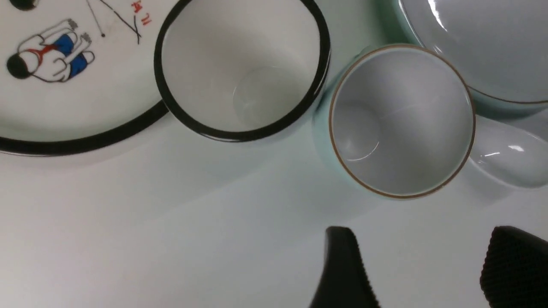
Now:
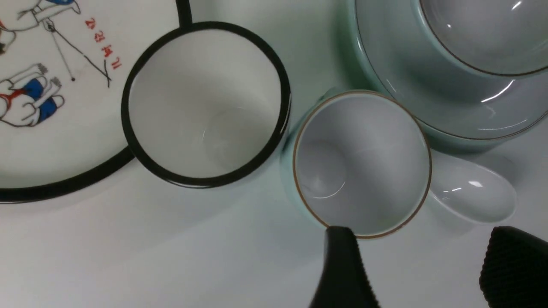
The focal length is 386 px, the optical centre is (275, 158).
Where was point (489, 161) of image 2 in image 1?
[532, 126]
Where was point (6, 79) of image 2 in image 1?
[37, 35]
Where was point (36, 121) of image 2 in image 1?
[67, 77]
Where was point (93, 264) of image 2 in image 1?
[127, 220]
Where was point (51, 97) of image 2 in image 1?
[81, 53]
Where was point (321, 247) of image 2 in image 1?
[351, 209]
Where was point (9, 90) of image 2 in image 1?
[40, 46]
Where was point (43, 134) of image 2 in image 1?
[73, 90]
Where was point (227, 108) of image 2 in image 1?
[259, 66]
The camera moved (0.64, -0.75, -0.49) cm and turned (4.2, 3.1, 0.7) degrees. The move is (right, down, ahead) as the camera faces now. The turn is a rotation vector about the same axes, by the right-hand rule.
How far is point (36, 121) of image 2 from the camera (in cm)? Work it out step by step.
Match in image 1: (67, 77)
Lens distortion: small
With the camera's turn undone = (67, 77) rotated by (-4.2, -3.1, -0.7) degrees = (41, 107)
Shift in y = 107 − 121 = -14 px
Pixels from centre = 107 − 158 = -51 px
Depth = (focal length × move down − pixels from centre × move ahead) ÷ shift = (386 × (-0.75) − (-51) × (-0.49)) ÷ (-14) = (-289.5 − 24.99) ÷ (-14) = -314.49 ÷ (-14) = 22.5 cm
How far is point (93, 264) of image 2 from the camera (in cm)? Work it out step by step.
Match in image 1: (127, 220)
Lens distortion: small
With the camera's turn undone = (127, 220) rotated by (-4.2, -3.1, -0.7) degrees = (101, 253)
Shift in y = 253 − 264 = -11 px
Pixels from centre = 253 − 158 = 95 px
Depth = (focal length × move down − pixels from centre × move ahead) ÷ shift = (386 × (-0.75) − 95 × (-0.49)) ÷ (-11) = (-289.5 − (-46.55)) ÷ (-11) = -242.95 ÷ (-11) = 22.1 cm
